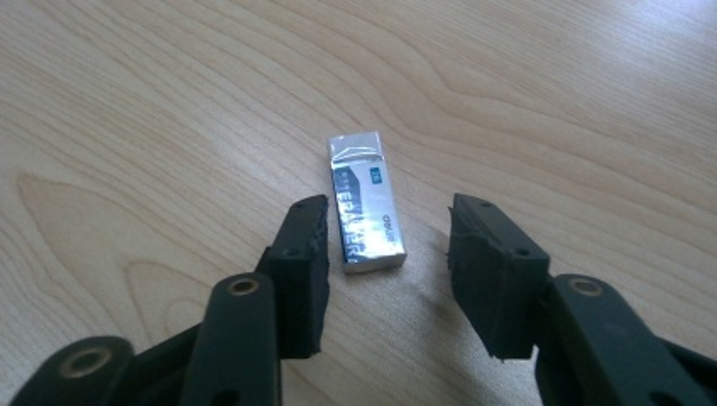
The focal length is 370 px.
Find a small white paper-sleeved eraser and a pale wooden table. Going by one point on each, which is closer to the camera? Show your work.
Small white paper-sleeved eraser: at (366, 203), depth ≈ 11.0 cm
Pale wooden table: at (550, 102), depth ≈ 13.9 cm
Compare the depths: 11.0 < 13.9
Answer: small white paper-sleeved eraser
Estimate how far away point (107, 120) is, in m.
0.138
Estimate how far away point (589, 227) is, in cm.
11.8
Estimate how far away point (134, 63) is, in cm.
15.1
